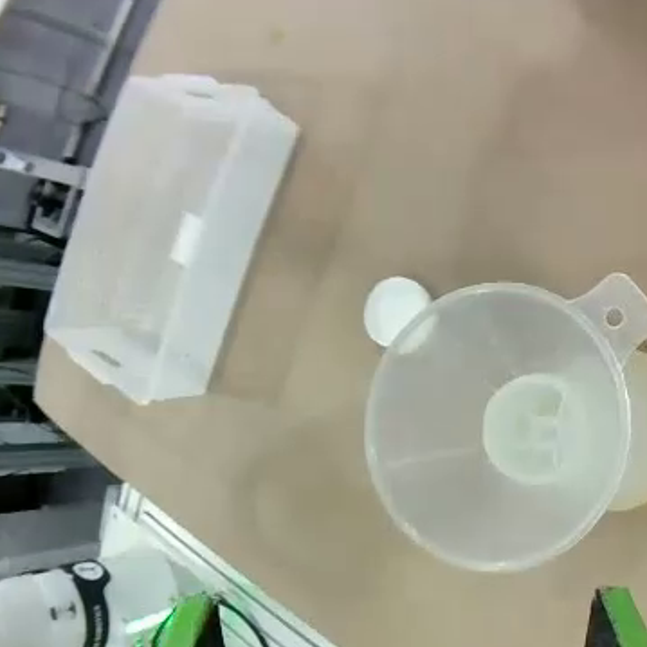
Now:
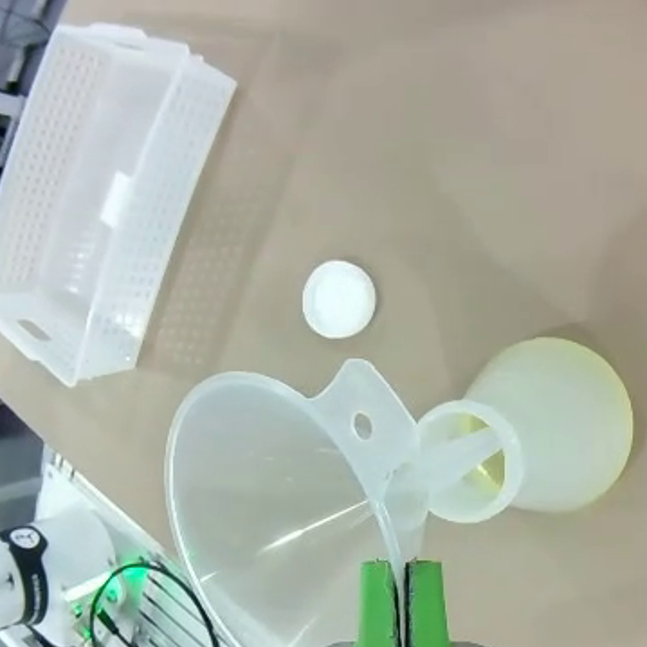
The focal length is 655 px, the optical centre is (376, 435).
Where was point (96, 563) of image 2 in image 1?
[158, 599]
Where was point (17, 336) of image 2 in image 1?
[90, 362]
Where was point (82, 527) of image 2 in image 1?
[145, 564]
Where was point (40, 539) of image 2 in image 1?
[103, 572]
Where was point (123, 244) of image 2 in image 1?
[196, 271]
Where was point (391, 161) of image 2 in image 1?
[443, 187]
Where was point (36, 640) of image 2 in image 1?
out of view
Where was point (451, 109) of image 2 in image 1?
[494, 137]
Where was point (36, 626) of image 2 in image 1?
out of view
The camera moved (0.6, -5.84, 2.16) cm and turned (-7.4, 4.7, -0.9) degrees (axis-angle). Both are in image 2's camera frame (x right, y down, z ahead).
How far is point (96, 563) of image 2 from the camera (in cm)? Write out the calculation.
Match in image 1: (158, 599)
Lens distortion: too large to triangulate
Depth ≈ 76.1 cm
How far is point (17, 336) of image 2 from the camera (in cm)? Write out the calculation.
Match in image 1: (90, 362)
Lens distortion: too large to triangulate
Depth ≈ 52.8 cm
